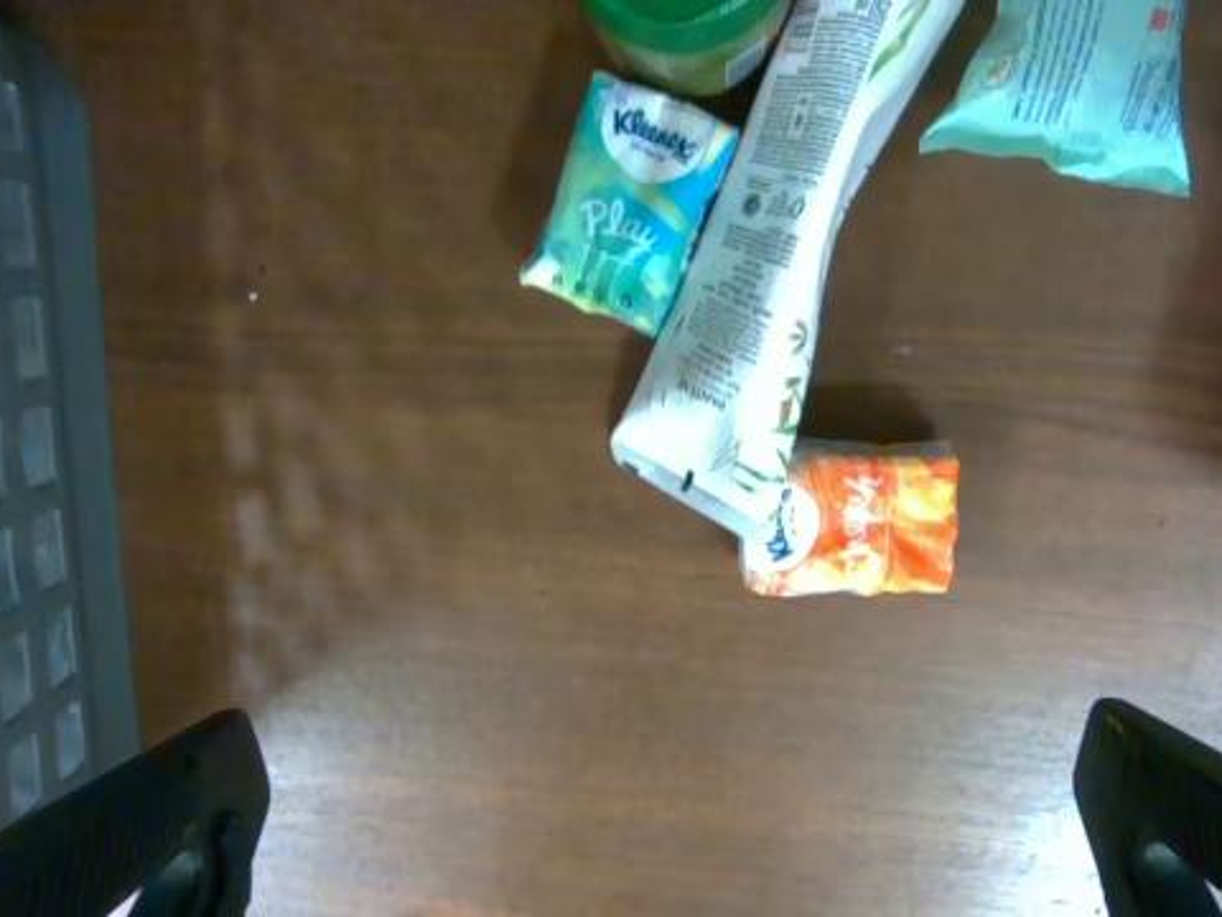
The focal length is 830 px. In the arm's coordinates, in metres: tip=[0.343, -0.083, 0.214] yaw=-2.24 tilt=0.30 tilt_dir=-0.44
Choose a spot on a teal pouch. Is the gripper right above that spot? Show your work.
Teal pouch: pixel (1062, 92)
Where the gripper would land: (713, 471)
Offset right in the image ≈ 0.102 m
Offset up in the image ≈ 0.119 m
Image right, in the arm's axes = (cos(yaw), sin(yaw)) = (cos(-2.24), sin(-2.24)) = (-0.620, -0.784)
Image up, in the arm's axes = (-sin(yaw), cos(yaw)) = (0.784, -0.620)
Move = offset right · image right + offset up · image up = 0.102 · (-0.620, -0.784) + 0.119 · (0.784, -0.620) = (0.030, -0.154) m
Goal = tip + move = (0.343, -0.083) + (0.030, -0.154) = (0.373, -0.237) m
Length of the move = √(0.030² + (-0.154)²) = 0.157 m
Lined up (within 0.02 m)? 0.157 ≥ 0.02, so no
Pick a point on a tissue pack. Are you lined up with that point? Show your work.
Tissue pack: pixel (622, 210)
Where the gripper would land: (713, 471)
Offset right in the image ≈ -0.031 m
Offset up in the image ≈ 0.085 m
Image right, in the arm's axes = (cos(yaw), sin(yaw)) = (cos(-2.24), sin(-2.24)) = (-0.620, -0.784)
Image up, in the arm's axes = (-sin(yaw), cos(yaw)) = (0.784, -0.620)
Move = offset right · image right + offset up · image up = -0.031 · (-0.620, -0.784) + 0.085 · (0.784, -0.620) = (0.086, -0.028) m
Goal = tip + move = (0.343, -0.083) + (0.086, -0.028) = (0.429, -0.111) m
Length of the move = √(0.086² + (-0.028)²) = 0.090 m
Lined up (within 0.02 m)? 0.090 ≥ 0.02, so no
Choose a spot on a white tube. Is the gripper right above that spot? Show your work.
White tube: pixel (767, 255)
Where the gripper would land: (713, 471)
Offset right in the image ≈ 0.016 m
Offset up in the image ≈ 0.070 m
Image right, in the arm's axes = (cos(yaw), sin(yaw)) = (cos(-2.24), sin(-2.24)) = (-0.620, -0.784)
Image up, in the arm's axes = (-sin(yaw), cos(yaw)) = (0.784, -0.620)
Move = offset right · image right + offset up · image up = 0.016 · (-0.620, -0.784) + 0.070 · (0.784, -0.620) = (0.045, -0.056) m
Goal = tip + move = (0.343, -0.083) + (0.045, -0.056) = (0.388, -0.139) m
Length of the move = √(0.045² + (-0.056)²) = 0.072 m
Lined up (within 0.02 m)? 0.072 ≥ 0.02, so no
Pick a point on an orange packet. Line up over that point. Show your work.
Orange packet: pixel (861, 520)
Where the gripper would land: (713, 471)
Offset right in the image ≈ 0.052 m
Offset up in the image ≈ -0.017 m
Image right, in the arm's axes = (cos(yaw), sin(yaw)) = (cos(-2.24), sin(-2.24)) = (-0.620, -0.784)
Image up, in the arm's axes = (-sin(yaw), cos(yaw)) = (0.784, -0.620)
Move = offset right · image right + offset up · image up = 0.052 · (-0.620, -0.784) + (-0.017) · (0.784, -0.620) = (-0.046, -0.030) m
Goal = tip + move = (0.343, -0.083) + (-0.046, -0.030) = (0.297, -0.113) m
Length of the move = √((-0.046)² + (-0.030)²) = 0.055 m
Lined up already (within 0.02 m)? 0.055 ≥ 0.02, so no
